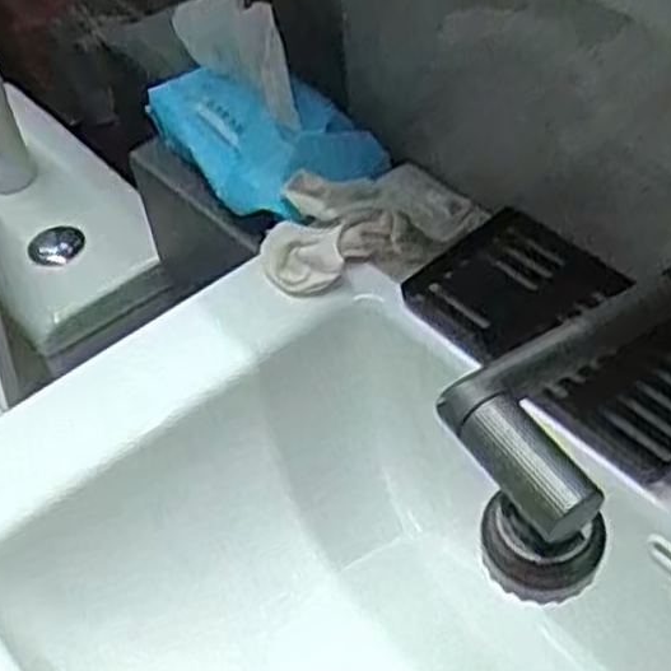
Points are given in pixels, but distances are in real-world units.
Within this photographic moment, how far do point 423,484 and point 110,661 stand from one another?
0.238m

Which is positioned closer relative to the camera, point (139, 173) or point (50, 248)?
point (139, 173)

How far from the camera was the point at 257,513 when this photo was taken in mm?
647

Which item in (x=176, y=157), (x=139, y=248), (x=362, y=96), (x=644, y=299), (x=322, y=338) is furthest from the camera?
(x=139, y=248)

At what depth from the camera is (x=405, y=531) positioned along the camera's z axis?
67.8 centimetres

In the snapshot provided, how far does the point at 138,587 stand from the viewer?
0.617 metres

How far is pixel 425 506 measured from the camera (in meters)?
0.680

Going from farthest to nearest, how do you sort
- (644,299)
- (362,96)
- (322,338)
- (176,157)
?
(176,157)
(362,96)
(322,338)
(644,299)

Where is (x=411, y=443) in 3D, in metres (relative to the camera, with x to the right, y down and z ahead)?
(0.053, 0.075, 0.673)

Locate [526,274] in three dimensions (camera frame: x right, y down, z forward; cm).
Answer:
(12.9, -4.1, 65.9)

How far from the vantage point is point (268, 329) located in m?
0.647

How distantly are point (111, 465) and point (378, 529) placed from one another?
0.636 ft

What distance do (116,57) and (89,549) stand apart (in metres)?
0.918

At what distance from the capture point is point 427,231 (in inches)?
26.42

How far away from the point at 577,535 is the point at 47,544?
34.7 cm

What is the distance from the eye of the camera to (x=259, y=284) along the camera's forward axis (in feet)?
2.179

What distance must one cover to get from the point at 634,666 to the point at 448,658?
0.126 meters

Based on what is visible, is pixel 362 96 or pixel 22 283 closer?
pixel 362 96

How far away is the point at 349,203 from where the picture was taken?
0.685 metres

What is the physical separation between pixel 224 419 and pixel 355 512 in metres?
0.118

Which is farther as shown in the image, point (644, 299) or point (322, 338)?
point (322, 338)

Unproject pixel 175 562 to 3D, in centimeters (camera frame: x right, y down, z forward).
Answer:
(-10.4, 14.7, 62.8)

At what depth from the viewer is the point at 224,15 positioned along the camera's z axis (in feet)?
2.364
